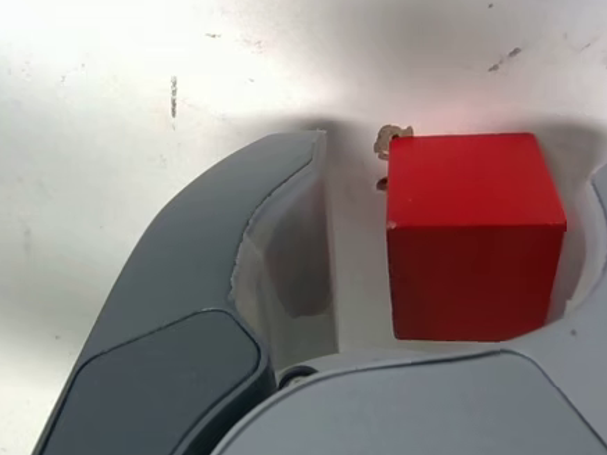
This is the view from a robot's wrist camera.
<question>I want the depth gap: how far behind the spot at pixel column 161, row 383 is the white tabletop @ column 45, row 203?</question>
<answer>0.116 m</answer>
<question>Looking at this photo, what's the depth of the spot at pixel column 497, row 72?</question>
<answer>0.136 m</answer>
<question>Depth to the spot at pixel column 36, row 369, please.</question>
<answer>0.250 m</answer>
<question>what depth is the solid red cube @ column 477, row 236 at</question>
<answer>0.118 m</answer>
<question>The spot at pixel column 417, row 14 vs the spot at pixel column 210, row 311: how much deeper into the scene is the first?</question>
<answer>0.052 m</answer>
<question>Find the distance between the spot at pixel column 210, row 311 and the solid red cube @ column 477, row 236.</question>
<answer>0.066 m</answer>
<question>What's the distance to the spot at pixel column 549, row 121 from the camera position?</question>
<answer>0.142 m</answer>
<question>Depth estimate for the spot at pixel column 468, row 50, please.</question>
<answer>0.133 m</answer>
